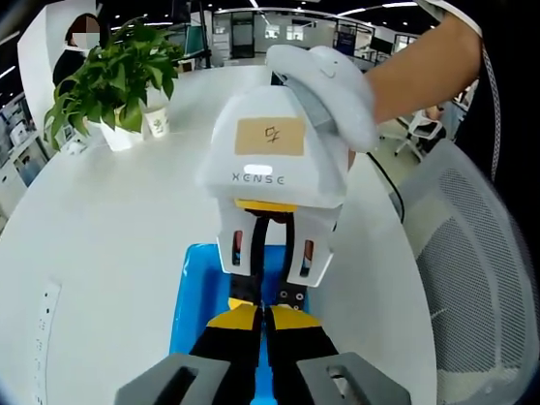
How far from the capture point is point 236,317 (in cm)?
9.2

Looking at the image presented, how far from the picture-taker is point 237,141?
0.247ft

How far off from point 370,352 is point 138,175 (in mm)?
495

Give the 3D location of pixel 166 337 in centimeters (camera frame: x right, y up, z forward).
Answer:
(-11.6, -15.1, 17.2)

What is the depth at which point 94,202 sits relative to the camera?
1.017ft

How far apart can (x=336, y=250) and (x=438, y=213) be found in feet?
0.666

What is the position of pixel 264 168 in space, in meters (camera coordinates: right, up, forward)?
(-0.002, 0.012, 0.073)

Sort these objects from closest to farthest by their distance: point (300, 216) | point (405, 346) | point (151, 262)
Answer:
point (300, 216) < point (405, 346) < point (151, 262)

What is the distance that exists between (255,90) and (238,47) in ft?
20.130

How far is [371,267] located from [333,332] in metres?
0.104

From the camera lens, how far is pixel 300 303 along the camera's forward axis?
0.454ft

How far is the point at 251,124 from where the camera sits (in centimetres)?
7.6

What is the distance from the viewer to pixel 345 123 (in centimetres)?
7.4

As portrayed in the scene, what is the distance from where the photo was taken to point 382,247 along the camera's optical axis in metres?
0.266

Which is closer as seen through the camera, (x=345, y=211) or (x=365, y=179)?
(x=345, y=211)

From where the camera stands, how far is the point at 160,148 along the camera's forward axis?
43.5 cm

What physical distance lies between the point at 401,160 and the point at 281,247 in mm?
2165

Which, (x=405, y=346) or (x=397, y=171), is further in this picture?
(x=397, y=171)

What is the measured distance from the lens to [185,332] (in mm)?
154

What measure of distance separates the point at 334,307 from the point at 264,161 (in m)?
0.207

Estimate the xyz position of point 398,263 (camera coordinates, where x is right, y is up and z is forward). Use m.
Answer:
(0.188, -0.085, 0.247)

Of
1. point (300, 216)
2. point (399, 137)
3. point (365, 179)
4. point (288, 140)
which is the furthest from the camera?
point (399, 137)

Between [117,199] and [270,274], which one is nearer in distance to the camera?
[270,274]
